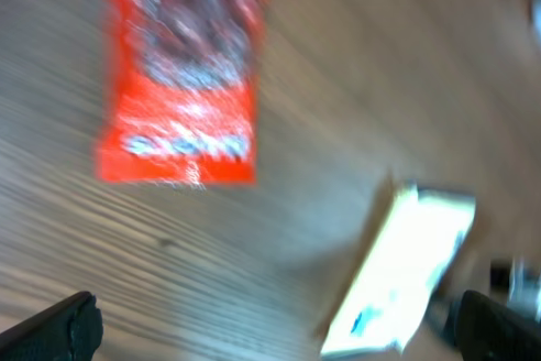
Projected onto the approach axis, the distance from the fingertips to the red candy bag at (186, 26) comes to 16.4 centimeters.
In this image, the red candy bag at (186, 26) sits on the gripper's left.
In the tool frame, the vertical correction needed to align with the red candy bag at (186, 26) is 6.2 centimeters up.
